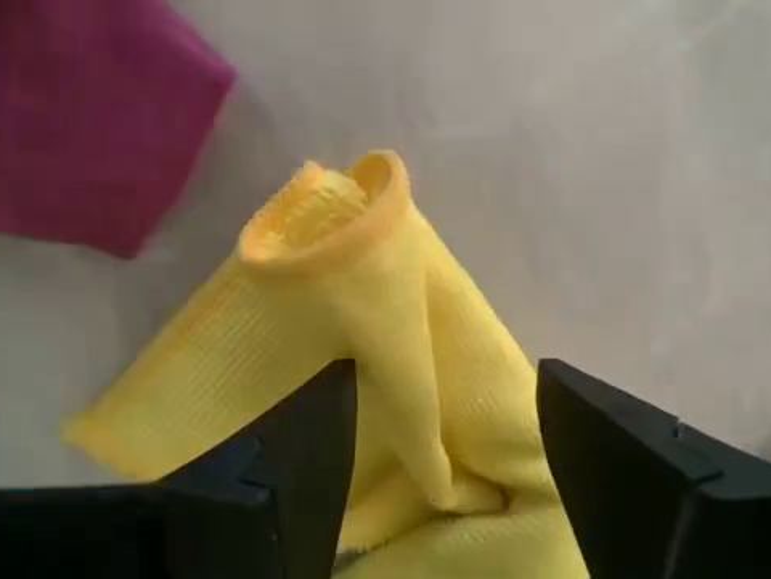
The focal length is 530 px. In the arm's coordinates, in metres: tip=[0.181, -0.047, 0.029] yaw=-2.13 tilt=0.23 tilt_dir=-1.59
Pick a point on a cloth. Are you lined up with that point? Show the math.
Cloth: pixel (432, 420)
Where the gripper would land: (442, 365)
Offset right in the image ≈ -0.002 m
Offset up in the image ≈ -0.013 m
Image right, in the arm's axes = (cos(yaw), sin(yaw)) = (cos(-2.13), sin(-2.13)) = (-0.531, -0.848)
Image up, in the arm's axes = (-sin(yaw), cos(yaw)) = (0.848, -0.531)
Move = offset right × image right + offset up × image up = -0.002 × (-0.531, -0.848) + (-0.013) × (0.848, -0.531) = (-0.010, 0.009) m
Goal = tip + move = (0.181, -0.047) + (-0.010, 0.009) = (0.171, -0.038) m
Length of the move = √((-0.010)² + 0.009²) = 0.013 m
Lined up (within 0.02 m)? 0.013 < 0.02, so yes
